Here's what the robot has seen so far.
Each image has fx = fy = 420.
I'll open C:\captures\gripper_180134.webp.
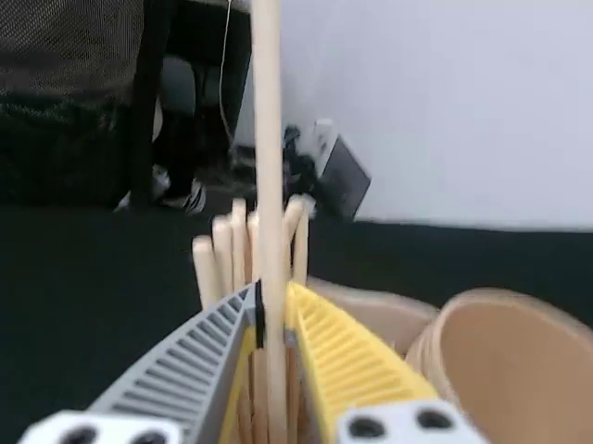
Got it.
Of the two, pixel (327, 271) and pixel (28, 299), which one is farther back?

I think pixel (327, 271).

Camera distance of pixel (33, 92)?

The depth is 578mm.

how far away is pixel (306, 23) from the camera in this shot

I'd say 1605mm.

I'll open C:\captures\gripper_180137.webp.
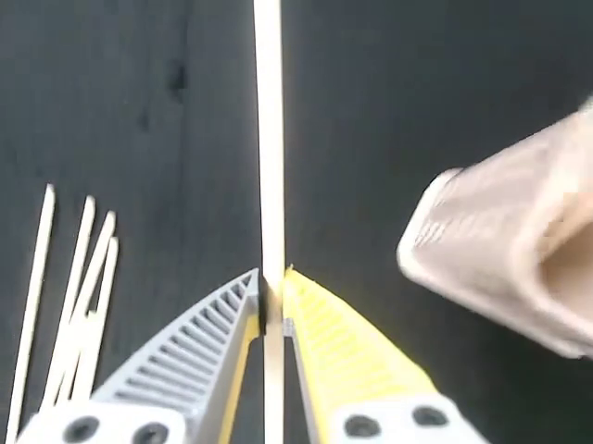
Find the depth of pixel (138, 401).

Looks like 79mm.

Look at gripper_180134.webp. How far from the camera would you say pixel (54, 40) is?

Estimated at 541mm.

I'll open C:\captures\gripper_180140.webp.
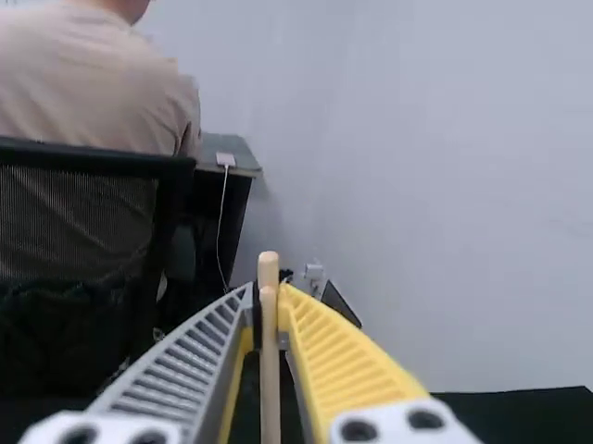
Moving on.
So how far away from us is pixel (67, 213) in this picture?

Somewhere near 610mm.

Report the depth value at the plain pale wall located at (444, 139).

1038mm.

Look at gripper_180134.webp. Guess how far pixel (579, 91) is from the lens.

The camera is 697mm from pixel (579, 91).

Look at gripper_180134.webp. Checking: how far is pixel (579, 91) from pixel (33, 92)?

My estimate is 840mm.

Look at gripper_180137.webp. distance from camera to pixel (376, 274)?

285mm or so.

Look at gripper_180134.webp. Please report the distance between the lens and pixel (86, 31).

Close to 550mm.

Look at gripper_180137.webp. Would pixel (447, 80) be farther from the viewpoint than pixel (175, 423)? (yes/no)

yes

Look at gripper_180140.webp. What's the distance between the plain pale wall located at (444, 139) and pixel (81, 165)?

It's about 825mm.

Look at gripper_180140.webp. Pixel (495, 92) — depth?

I'd say 901mm.

